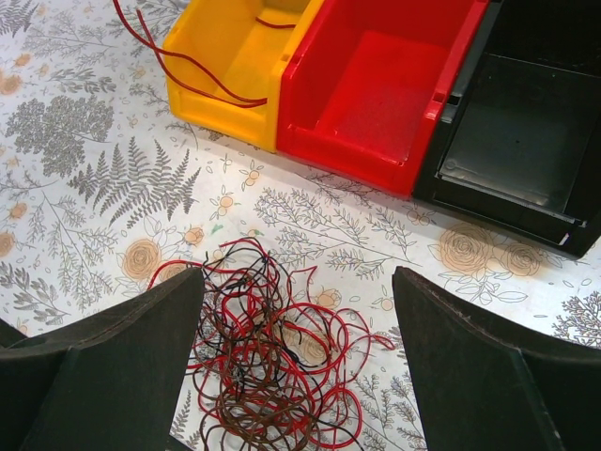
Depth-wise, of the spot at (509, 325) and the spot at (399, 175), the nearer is the spot at (509, 325).
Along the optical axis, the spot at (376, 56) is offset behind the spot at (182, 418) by six centimetres.
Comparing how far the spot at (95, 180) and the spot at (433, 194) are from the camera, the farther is the spot at (95, 180).
